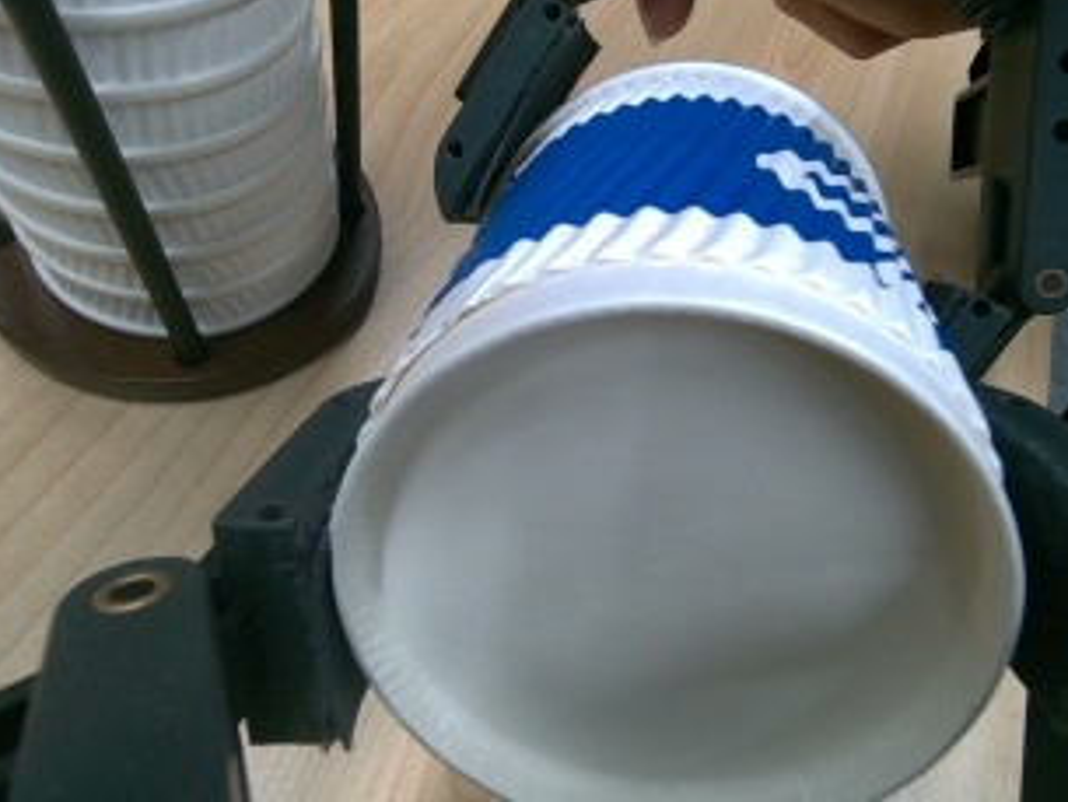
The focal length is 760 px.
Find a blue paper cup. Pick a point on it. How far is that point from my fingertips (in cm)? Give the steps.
Where the fingertips would meet: at (654, 432), depth ≈ 11.4 cm
Blue paper cup: at (677, 555), depth ≈ 7.1 cm
Forward = object depth - fingertip depth = 7.1 - 11.4 = -4.3 cm
Right of the fingertips ≈ -0.1 cm
Down from the fingertips ≈ 0.9 cm
Distance = sqrt(forward^2 + right^2 + down^2) = sqrt((-4.3)^2 + (-0.1)^2 + 0.9^2) = 4.4 cm
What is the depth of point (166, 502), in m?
0.18
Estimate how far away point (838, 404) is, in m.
0.06
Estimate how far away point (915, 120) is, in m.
0.34
